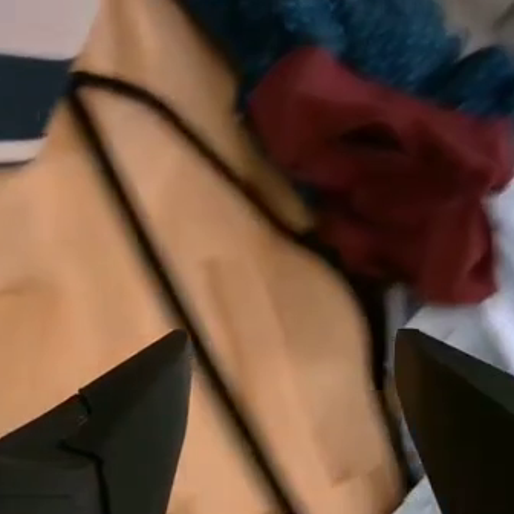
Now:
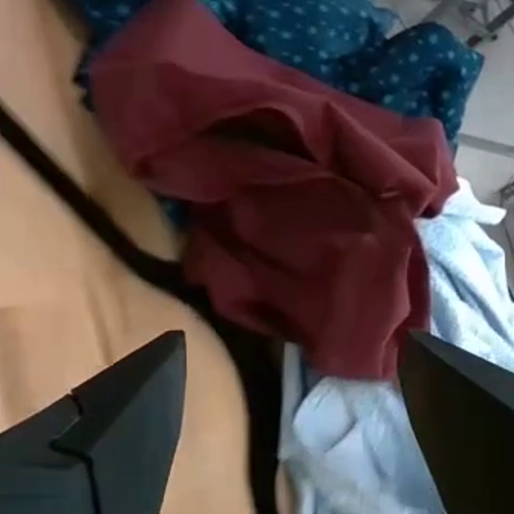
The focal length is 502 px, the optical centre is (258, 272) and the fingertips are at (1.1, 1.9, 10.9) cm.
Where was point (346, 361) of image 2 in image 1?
[437, 292]
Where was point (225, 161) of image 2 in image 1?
[346, 159]
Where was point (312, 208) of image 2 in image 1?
[408, 190]
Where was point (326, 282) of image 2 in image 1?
[420, 242]
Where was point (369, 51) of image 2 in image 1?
[445, 71]
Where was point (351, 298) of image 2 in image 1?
[438, 249]
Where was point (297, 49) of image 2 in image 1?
[391, 74]
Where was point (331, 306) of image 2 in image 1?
[423, 258]
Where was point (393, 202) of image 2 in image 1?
[467, 184]
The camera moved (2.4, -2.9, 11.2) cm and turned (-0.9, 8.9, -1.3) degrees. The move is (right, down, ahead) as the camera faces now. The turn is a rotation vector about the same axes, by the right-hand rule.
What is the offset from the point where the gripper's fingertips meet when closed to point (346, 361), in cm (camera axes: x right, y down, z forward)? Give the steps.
Same point in image 1: (437, 292)
Lens distortion: small
With the camera's turn undone = (437, 292) rotated by (0.9, -8.9, 1.3) degrees = (353, 286)
Parallax in y = 286 - 361 = -75 px
Pixels from centre = 286 - 272 = 14 px
Depth = (focal length * move down - pixels from centre * move ahead) / parallax = (502 * (-2.9) - 14 * 11.2) / (-75) = (-1455.8 - 156.8) / (-75) = -1612.6 / (-75) = 21.5 cm
Right of the camera = (x - centre x) * depth / focal length = (346 - 258) * 21.5 / 502 = 3.8 cm
Down from the camera = (y - centre y) * depth / focal length = (361 - 272) * 21.5 / 502 = 3.8 cm
From the fingertips = (right, down, depth) - fingertips = (3.8, 3.8, 21.5) - (1.1, 1.9, 10.9) = (2.7, 1.9, 10.6) cm
Between the fingers? no
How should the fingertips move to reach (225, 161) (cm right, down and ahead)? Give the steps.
Same point in image 1: (346, 159)
Lens distortion: small
With the camera's turn undone = (346, 159) rotated by (0.9, -8.9, 1.3) degrees = (270, 154)
Parallax in x = 270 - 225 = 45 px
Pixels from centre = 270 - 258 = 12 px
Depth = (focal length * move right - pixels from centre * move ahead) / parallax = (502 * 2.4 - 12 * 11.2) / 45 = (1204.8 - 134.4) / 45 = 1070.4 / 45 = 23.8 cm
Right of the camera = (x - centre x) * depth / focal length = (225 - 258) * 23.8 / 502 = -1.6 cm
Down from the camera = (y - centre y) * depth / focal length = (161 - 272) * 23.8 / 502 = -5.3 cm
From the fingertips = (right, down, depth) - fingertips = (-1.6, -5.3, 23.8) - (1.1, 1.9, 10.9) = (-2.7, -7.2, 12.9) cm
Between the fingers? no
